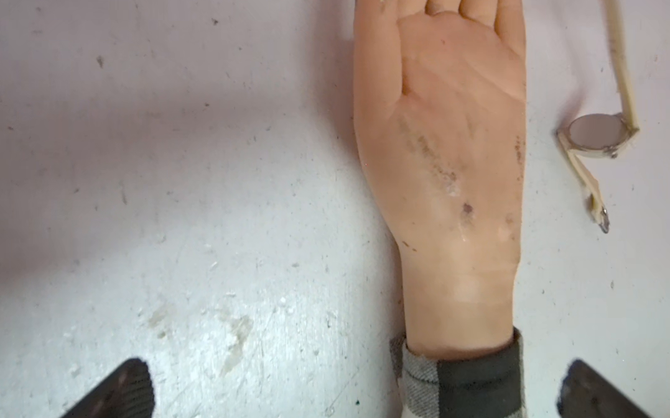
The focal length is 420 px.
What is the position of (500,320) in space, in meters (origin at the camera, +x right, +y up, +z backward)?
(0.067, -0.041, -0.175)

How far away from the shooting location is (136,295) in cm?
13.5

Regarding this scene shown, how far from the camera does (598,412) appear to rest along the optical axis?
85 mm

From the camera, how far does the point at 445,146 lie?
14.8 cm

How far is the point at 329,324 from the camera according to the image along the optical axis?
177 millimetres

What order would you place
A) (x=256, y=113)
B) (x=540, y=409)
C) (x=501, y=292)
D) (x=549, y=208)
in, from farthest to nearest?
1. (x=540, y=409)
2. (x=549, y=208)
3. (x=501, y=292)
4. (x=256, y=113)

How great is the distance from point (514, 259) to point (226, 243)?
0.11 m

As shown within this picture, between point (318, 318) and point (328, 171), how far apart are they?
0.182ft

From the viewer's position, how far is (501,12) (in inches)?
6.53

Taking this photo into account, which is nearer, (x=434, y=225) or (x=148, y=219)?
(x=148, y=219)

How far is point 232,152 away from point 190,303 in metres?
0.05

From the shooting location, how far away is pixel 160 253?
13.6 cm

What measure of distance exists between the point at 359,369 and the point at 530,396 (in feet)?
0.47

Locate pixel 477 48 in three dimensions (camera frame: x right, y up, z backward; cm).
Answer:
(5.6, 5.9, -15.7)

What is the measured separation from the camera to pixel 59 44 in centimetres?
11.0

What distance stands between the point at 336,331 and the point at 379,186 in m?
0.06

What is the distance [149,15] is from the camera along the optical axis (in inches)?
4.69

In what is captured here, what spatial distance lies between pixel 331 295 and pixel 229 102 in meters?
0.08

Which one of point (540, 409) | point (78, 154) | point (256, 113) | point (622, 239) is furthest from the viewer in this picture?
point (622, 239)

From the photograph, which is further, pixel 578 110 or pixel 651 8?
pixel 651 8

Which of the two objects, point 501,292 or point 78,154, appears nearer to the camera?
point 78,154

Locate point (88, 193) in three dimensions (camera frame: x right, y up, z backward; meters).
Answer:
(-0.070, 0.005, -0.122)

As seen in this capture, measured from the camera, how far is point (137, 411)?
0.323 feet
